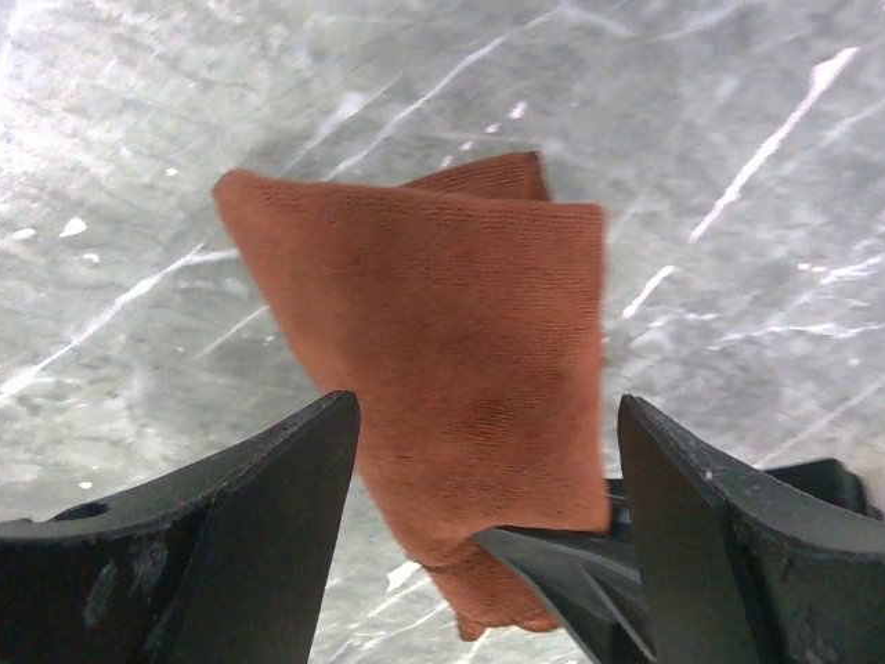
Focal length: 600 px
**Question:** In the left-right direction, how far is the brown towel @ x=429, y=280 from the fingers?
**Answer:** Left: 0.017 meters

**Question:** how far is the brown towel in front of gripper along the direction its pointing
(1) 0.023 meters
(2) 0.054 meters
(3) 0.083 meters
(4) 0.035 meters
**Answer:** (4)

